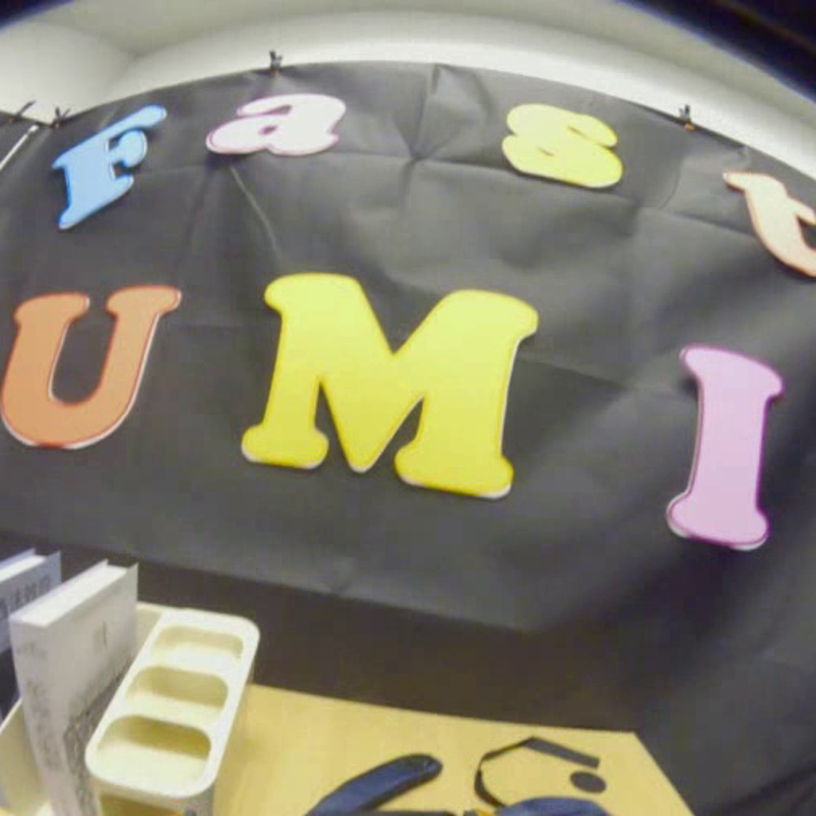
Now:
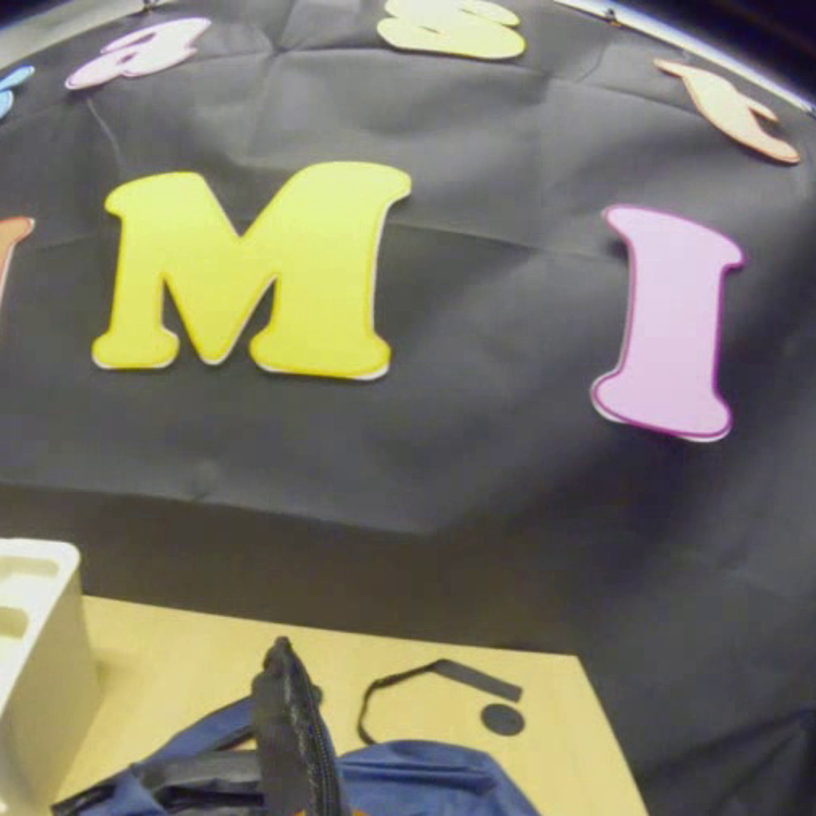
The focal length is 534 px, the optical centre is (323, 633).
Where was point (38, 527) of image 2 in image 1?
[160, 602]
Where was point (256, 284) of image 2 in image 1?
[405, 401]
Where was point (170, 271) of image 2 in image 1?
[327, 375]
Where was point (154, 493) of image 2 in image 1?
[291, 581]
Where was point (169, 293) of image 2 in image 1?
[324, 397]
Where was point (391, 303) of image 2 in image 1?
[514, 429]
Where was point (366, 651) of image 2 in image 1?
[467, 731]
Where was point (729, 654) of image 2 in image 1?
[762, 722]
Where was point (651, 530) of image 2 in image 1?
[704, 622]
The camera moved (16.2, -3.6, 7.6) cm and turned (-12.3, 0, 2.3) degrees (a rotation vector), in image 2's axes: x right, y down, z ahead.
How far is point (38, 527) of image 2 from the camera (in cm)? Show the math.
Match in image 1: (160, 602)
Lens distortion: too large to triangulate
Depth ≈ 68.6 cm
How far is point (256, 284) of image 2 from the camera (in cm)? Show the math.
Match in image 1: (405, 401)
Lens distortion: too large to triangulate
Depth ≈ 46.2 cm
